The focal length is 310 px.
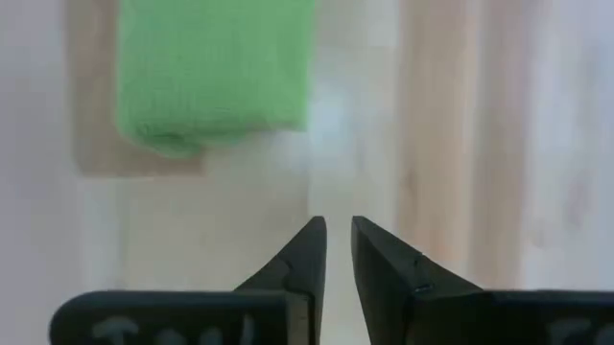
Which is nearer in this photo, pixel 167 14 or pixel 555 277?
pixel 167 14

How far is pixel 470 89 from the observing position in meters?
0.158

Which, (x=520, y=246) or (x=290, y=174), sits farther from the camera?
(x=520, y=246)

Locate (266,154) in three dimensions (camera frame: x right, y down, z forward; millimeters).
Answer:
(-18, -8, 136)

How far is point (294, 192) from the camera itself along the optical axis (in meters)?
0.141

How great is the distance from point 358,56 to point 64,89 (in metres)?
0.118

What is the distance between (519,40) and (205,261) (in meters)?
0.191

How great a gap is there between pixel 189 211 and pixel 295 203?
45 mm

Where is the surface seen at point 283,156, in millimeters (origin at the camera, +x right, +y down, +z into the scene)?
(-11, -8, 138)

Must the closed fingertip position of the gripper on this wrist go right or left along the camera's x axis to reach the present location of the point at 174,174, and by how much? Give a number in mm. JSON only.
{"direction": "left", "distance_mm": 65}

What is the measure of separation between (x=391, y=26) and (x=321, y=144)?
6.4 centimetres

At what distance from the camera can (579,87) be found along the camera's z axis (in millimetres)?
176

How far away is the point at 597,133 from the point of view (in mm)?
184

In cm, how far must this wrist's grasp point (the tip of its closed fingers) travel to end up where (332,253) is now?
4.4

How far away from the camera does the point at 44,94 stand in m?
0.113

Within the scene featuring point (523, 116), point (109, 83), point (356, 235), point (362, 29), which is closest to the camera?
point (356, 235)

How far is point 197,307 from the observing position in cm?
3.5

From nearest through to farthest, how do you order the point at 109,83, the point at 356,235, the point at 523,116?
the point at 356,235 < the point at 109,83 < the point at 523,116

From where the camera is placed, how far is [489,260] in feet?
0.570

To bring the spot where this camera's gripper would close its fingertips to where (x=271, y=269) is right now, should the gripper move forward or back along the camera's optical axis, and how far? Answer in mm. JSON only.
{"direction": "back", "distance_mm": 43}

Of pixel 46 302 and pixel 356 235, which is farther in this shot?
pixel 46 302

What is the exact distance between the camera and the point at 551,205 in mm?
181

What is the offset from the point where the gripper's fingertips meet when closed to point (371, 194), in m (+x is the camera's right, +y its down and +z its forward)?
(0.020, -0.009, 0.041)

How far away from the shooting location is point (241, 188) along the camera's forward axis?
0.441 ft

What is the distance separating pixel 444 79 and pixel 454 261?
0.314 ft

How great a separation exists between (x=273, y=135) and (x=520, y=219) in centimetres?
14.8

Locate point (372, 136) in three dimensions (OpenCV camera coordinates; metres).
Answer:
(0.031, -0.018, 0.147)
